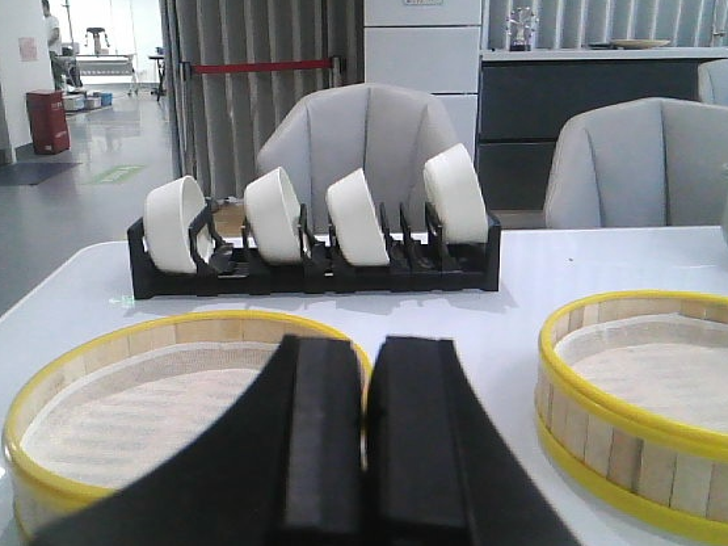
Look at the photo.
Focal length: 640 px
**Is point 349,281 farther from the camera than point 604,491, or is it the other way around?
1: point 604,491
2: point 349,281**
2: point 349,281

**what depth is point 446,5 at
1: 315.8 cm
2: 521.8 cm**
1: 315.8 cm

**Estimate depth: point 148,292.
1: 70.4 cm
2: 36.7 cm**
1: 70.4 cm

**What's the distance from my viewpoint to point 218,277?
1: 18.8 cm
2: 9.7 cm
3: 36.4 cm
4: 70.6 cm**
4: 70.6 cm

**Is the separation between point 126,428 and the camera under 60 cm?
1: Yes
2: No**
1: Yes

